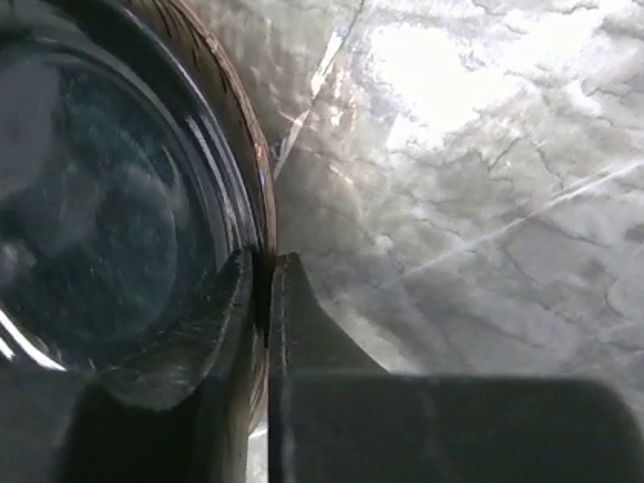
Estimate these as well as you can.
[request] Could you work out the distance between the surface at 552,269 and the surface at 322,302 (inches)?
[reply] 2.4 inches
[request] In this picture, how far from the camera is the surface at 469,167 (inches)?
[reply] 5.1 inches
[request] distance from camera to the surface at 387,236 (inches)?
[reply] 5.8 inches
